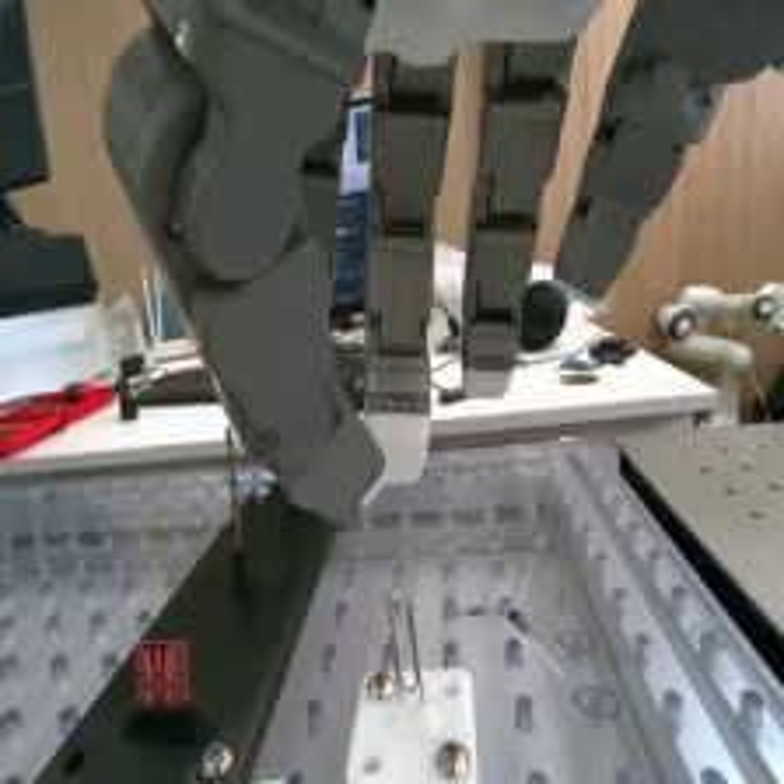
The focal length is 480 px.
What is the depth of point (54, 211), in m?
2.81
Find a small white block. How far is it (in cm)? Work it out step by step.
Location: (393, 740)
Endpoints: (355, 726), (474, 726)
Apparent span = 474 - 355 = 119 px
Actual span ≈ 3.9 cm
Depth = focal length * actual span / apparent span = 480 * 3.9 / 119 = 15.7 cm
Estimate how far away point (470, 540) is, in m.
0.26
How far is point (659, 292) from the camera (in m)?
2.44
